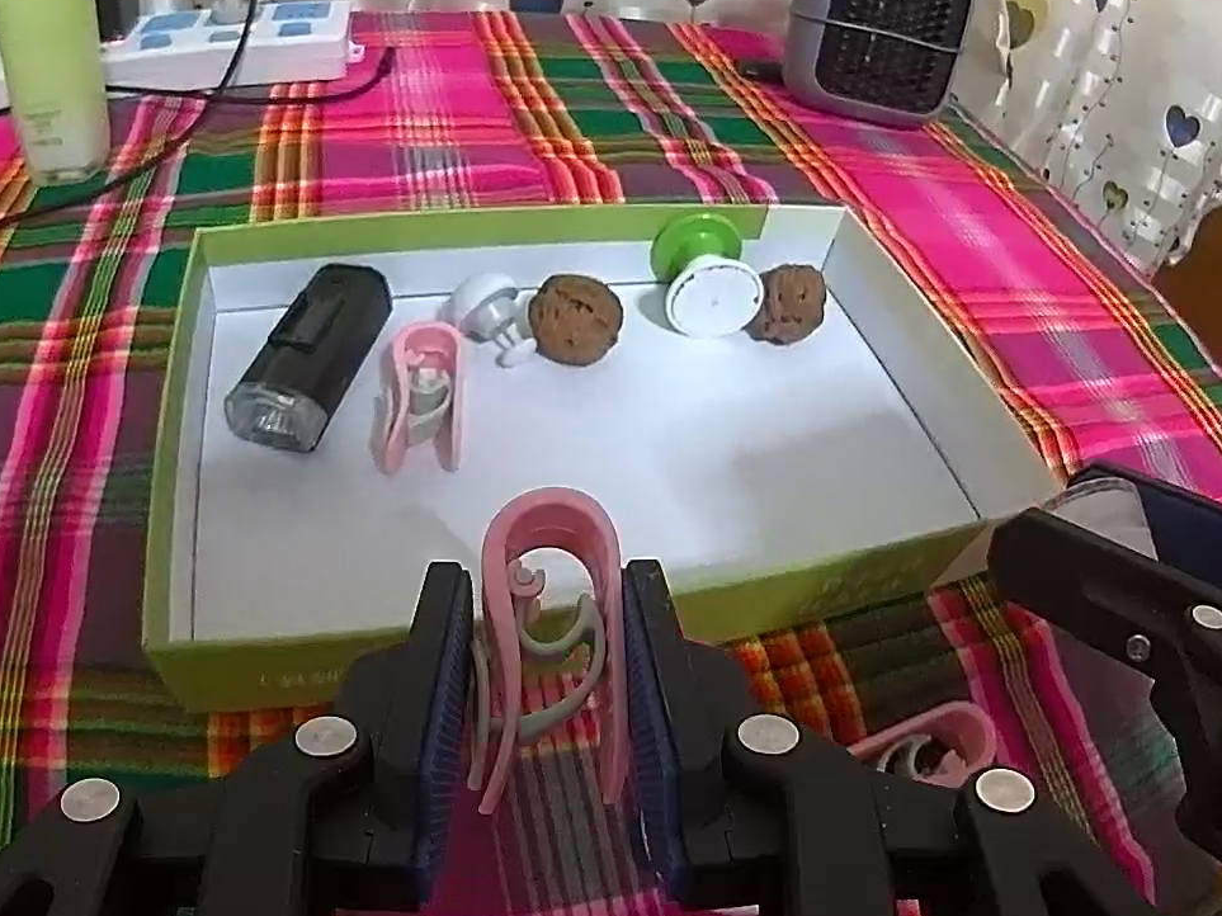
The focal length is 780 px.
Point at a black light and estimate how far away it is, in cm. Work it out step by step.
Pixel: (307, 357)
Edges: (271, 334), (353, 379)
Size in pixels = sqrt((353 - 271)**2 + (379 - 334)**2) = 94 px
Actual size ~ 2.7 cm
Distance = focal length * actual size / size in pixels = 780 * 2.7 / 94 = 22.4 cm
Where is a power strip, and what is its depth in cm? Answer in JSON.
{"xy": [314, 47], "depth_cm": 38.4}
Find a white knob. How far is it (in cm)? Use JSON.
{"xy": [486, 306], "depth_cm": 24.3}
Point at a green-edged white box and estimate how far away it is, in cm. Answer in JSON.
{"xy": [764, 508], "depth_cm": 22.1}
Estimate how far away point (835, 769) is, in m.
0.071
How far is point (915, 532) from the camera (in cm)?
21.9
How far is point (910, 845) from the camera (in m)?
0.063
